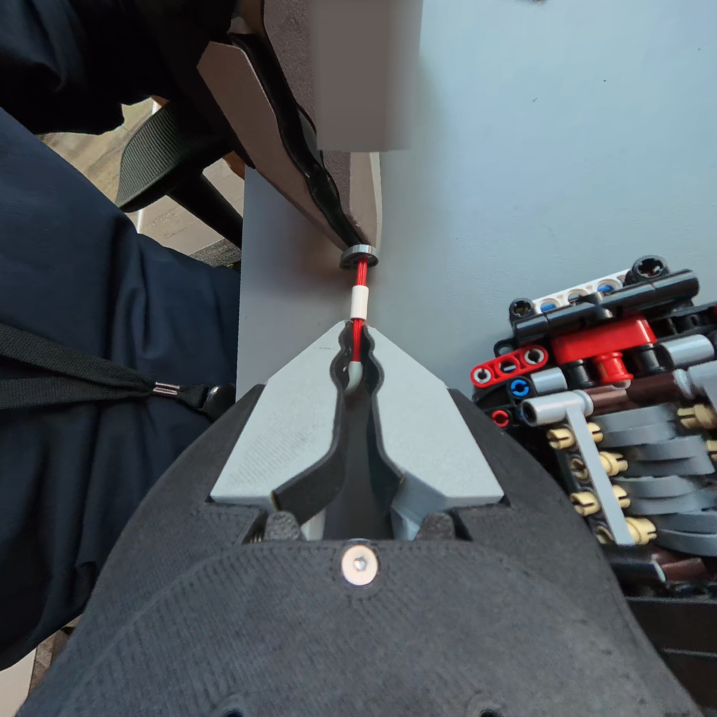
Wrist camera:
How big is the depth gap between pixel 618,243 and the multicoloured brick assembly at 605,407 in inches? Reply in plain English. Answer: Roughly 1.1 inches.
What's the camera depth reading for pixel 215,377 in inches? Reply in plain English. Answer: Looks like 9.7 inches.
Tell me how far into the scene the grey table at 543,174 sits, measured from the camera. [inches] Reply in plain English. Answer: Looks like 5.0 inches.
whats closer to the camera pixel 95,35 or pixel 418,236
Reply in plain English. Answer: That would be pixel 418,236.
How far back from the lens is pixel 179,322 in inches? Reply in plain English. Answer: It's 9.6 inches away.
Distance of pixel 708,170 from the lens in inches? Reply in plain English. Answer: Pixel 708,170 sits about 4.0 inches away.
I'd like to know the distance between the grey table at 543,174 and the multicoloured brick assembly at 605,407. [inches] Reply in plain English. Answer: approx 4.0 inches
